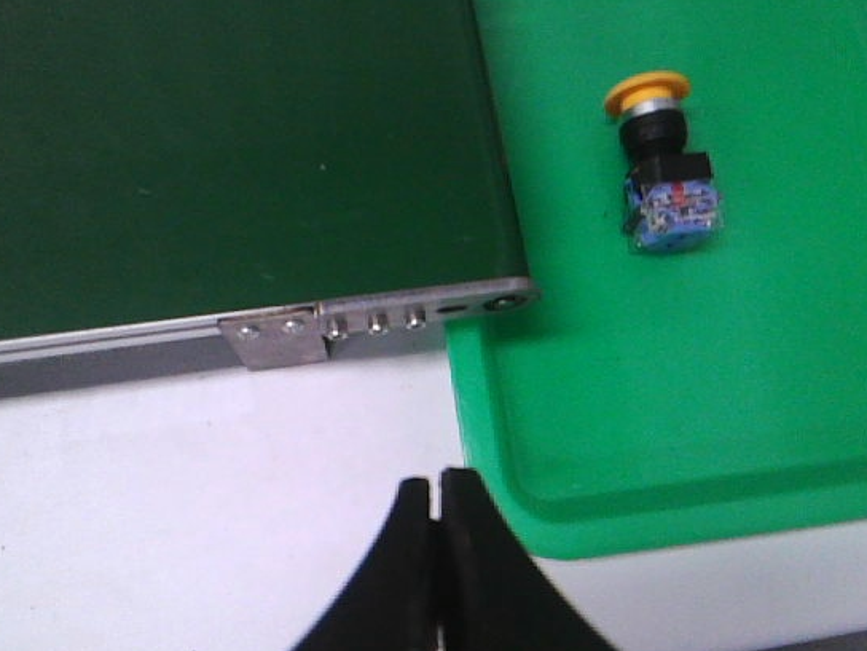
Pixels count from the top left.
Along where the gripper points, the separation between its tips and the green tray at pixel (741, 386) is 21.0 centimeters.
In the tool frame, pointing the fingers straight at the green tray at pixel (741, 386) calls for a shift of 12.8 centimeters to the right and 7.4 centimeters down.
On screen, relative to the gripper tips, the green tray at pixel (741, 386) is higher.
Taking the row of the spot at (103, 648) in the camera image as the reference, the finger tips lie above it.
